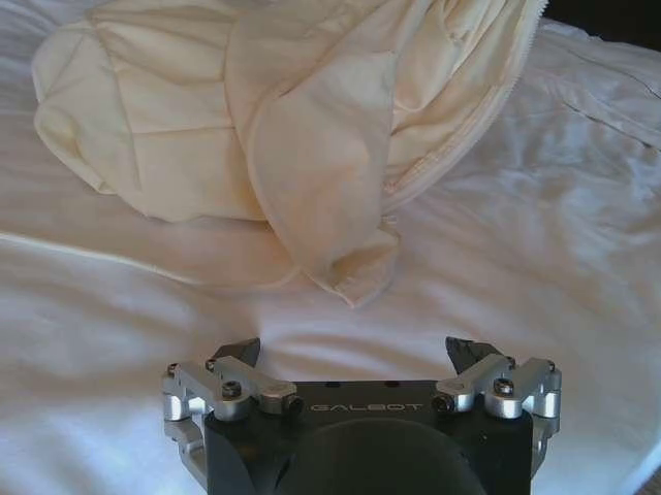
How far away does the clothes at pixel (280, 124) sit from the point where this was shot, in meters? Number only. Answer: 0.249
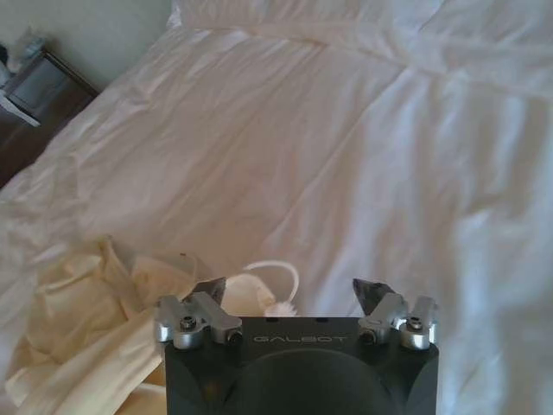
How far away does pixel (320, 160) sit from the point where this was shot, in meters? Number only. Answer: 0.358
